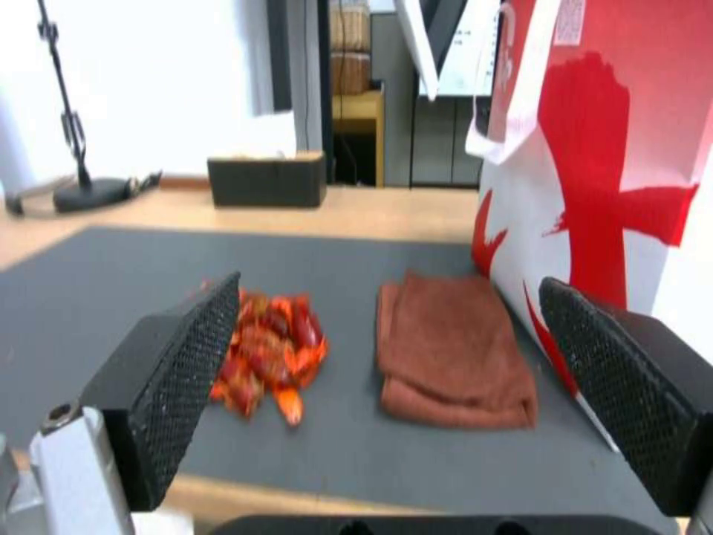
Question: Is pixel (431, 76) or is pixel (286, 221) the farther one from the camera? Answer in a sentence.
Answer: Pixel (431, 76) is farther.

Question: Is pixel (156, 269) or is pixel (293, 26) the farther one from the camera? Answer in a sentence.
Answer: Pixel (293, 26) is farther.

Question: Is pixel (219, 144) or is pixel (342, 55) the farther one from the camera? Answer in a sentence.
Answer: Pixel (342, 55) is farther.

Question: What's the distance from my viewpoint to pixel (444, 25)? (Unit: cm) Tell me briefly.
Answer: Depth: 89.3 centimetres.

